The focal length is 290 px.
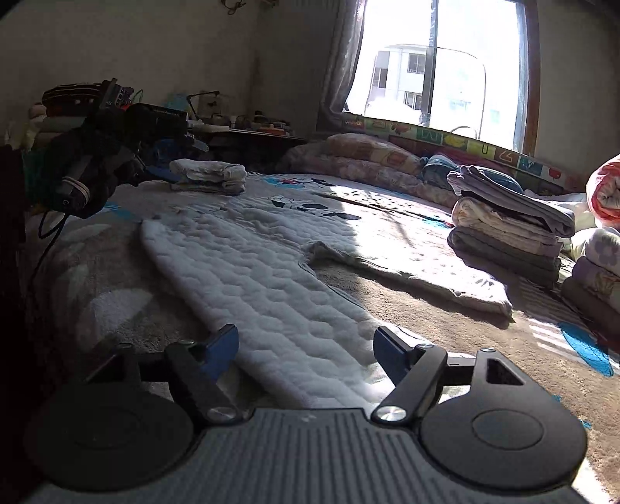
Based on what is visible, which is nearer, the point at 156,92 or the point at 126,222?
the point at 126,222

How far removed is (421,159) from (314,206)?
931mm

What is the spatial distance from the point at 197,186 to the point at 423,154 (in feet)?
4.78

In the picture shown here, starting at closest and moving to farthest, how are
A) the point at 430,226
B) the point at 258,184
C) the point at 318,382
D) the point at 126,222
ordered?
the point at 318,382 → the point at 126,222 → the point at 430,226 → the point at 258,184

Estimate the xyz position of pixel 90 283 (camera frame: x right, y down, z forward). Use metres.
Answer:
(-0.218, 0.022, 0.232)

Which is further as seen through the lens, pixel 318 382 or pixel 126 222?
pixel 126 222

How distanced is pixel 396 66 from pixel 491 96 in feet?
2.29

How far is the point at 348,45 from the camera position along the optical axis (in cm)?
153.7

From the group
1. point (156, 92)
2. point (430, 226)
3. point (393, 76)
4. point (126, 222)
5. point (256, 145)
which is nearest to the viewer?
point (126, 222)

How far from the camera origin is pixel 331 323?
0.735ft

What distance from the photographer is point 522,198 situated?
41.9 cm

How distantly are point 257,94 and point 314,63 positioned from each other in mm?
573

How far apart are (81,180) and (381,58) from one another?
2.10m

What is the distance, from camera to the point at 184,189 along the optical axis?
659 mm

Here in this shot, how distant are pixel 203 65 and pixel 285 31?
2.506 feet

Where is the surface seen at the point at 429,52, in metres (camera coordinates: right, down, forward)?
(0.859, -1.452, 1.483)

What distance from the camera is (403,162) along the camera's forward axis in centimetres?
138.5

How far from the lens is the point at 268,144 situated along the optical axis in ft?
6.81

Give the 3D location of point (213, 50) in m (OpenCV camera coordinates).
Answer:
(-0.706, -1.611, 1.693)

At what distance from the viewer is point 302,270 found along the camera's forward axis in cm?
29.4

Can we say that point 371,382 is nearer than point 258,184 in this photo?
Yes

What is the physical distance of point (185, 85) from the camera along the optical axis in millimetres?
1622

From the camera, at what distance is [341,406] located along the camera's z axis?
148mm
